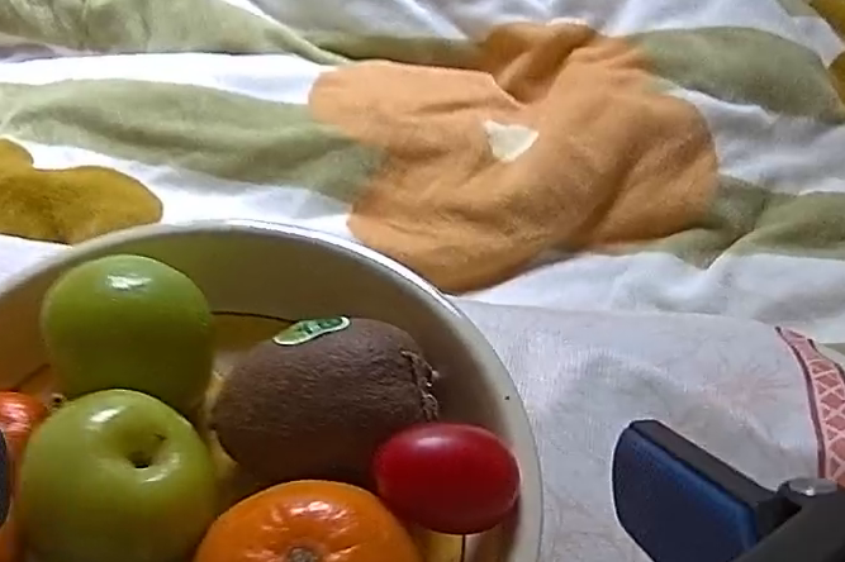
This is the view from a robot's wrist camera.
Question: To carry the small red tomato at (449,476) over to the kiwi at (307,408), should the arm head toward the right side of the frame?
Answer: no

Question: From the camera's viewpoint, would 'go right of the small red tomato at (449,476)' be a good hint for finding the kiwi?
Answer: no

